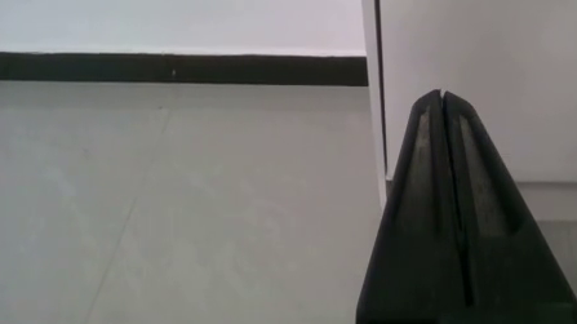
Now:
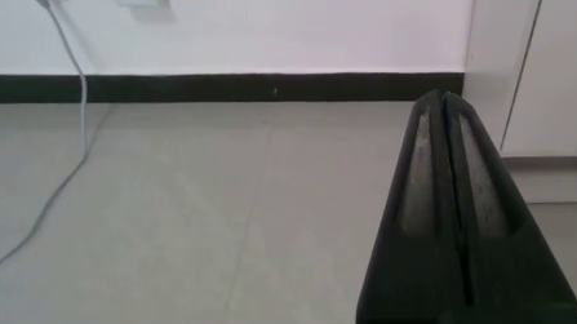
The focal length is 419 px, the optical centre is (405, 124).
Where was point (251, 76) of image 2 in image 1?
[133, 56]
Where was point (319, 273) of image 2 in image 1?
[180, 292]
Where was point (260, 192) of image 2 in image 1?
[133, 193]
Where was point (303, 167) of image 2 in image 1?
[187, 164]
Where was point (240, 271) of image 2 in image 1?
[94, 287]
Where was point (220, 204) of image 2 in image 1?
[86, 206]
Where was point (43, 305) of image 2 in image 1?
out of view
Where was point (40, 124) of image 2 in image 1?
out of view
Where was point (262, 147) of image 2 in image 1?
[146, 139]
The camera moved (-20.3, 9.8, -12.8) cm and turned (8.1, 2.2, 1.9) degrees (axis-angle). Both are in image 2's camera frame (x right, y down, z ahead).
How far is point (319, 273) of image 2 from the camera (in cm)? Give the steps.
Match in image 1: (180, 292)
Lens distortion: small
Without the rotation = (180, 292) rotated by (-8.1, -2.2, -1.9) degrees = (148, 379)
Shift in x = 148 − 319 = -171 px
Pixels from centre = 148 − 405 = -257 px
Depth = (focal length × move right − pixels from centre × move ahead) ÷ shift = (419 × (-20.3) − (-257) × (-12.8)) ÷ (-171) = (-8505.7 − 3289.6) ÷ (-171) = -11795.3 ÷ (-171) = 69.0 cm
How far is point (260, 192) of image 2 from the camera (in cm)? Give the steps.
Match in image 1: (133, 193)
Lens distortion: small
Without the rotation = (133, 193) rotated by (-8.1, -2.2, -1.9) degrees = (103, 268)
Shift in x = 103 − 260 = -157 px
Pixels from centre = 103 − 405 = -302 px
Depth = (focal length × move right − pixels from centre × move ahead) ÷ shift = (419 × (-20.3) − (-302) × (-12.8)) ÷ (-157) = (-8505.7 − 3865.6) ÷ (-157) = -12371.3 ÷ (-157) = 78.8 cm
